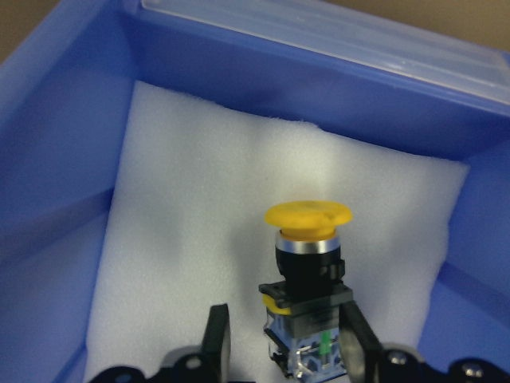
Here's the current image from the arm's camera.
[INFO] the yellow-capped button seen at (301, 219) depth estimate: 16 cm
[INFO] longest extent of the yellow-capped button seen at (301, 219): 4 cm
